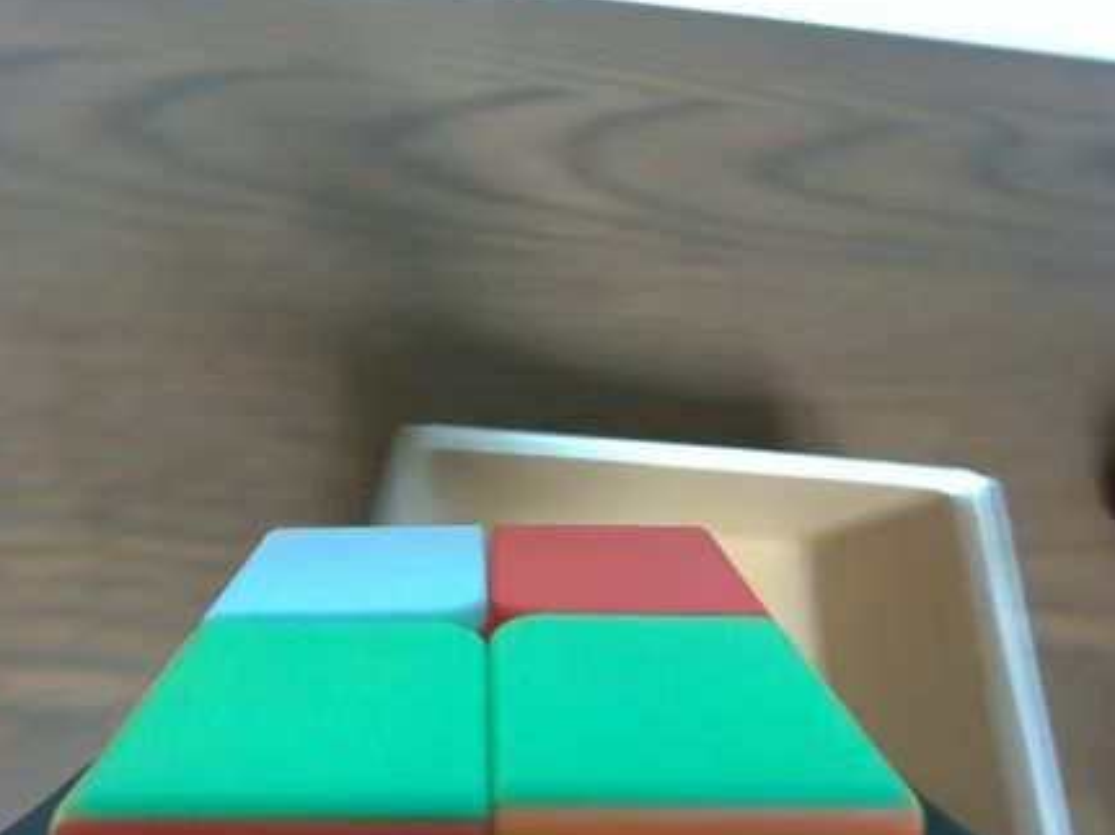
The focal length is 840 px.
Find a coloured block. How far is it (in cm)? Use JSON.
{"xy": [567, 570], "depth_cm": 8.5}
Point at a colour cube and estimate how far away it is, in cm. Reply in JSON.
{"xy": [632, 738], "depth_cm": 5.9}
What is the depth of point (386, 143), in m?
0.384
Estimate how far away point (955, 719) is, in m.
0.254
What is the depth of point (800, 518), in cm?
30.1
